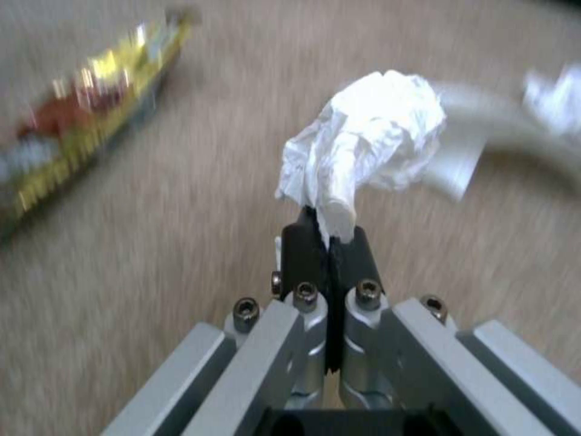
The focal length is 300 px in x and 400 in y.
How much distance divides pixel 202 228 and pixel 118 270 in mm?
59

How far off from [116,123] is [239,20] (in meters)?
0.28

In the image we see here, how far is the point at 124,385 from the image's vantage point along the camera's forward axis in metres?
0.16

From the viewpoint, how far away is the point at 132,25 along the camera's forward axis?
0.37m

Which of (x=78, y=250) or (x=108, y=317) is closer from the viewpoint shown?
(x=108, y=317)

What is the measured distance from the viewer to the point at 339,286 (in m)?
0.10

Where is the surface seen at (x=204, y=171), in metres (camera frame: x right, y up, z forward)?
(-0.076, 0.032, 0.255)

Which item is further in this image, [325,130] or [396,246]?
[396,246]

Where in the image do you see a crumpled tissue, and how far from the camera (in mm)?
(370, 139), 123 mm

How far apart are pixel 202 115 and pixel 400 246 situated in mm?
212

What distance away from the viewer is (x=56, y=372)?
156 mm

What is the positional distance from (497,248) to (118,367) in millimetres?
294

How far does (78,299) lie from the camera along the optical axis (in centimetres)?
17.8

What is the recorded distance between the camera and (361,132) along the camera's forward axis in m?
0.12

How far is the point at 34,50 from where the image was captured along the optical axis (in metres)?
0.30

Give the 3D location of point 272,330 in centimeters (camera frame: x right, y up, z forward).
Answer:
(-0.5, -2.0, 7.3)

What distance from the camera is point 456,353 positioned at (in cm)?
6.3

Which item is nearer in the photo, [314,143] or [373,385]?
[373,385]
